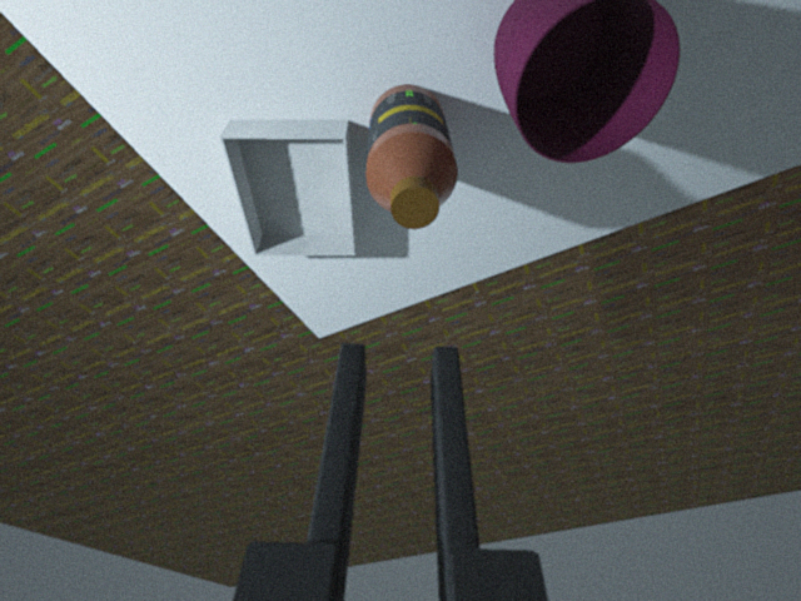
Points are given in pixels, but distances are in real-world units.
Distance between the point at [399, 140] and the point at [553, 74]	5.9 inches
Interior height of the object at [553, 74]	3.7 inches
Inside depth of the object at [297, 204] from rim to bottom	1.2 inches
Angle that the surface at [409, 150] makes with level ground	55°
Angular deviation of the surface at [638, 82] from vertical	1°
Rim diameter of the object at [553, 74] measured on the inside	3.4 inches
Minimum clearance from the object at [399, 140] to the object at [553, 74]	1.6 inches
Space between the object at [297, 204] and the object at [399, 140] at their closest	0.7 inches
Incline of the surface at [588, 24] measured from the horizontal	0°
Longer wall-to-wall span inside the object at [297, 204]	4.4 inches
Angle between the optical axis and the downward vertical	45°
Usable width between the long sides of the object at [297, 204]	3.6 inches
